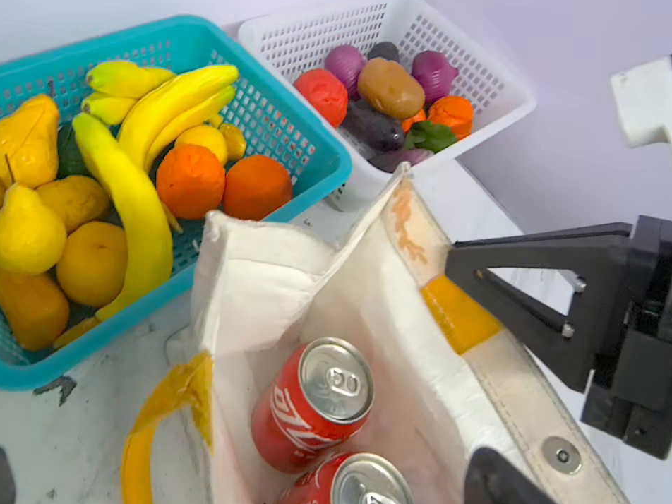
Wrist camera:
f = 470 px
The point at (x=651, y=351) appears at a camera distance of 21 centimeters.
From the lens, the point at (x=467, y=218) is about 66 centimeters away.
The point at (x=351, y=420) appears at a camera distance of 32 centimeters.
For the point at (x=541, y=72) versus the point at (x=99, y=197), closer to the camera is the point at (x=99, y=197).
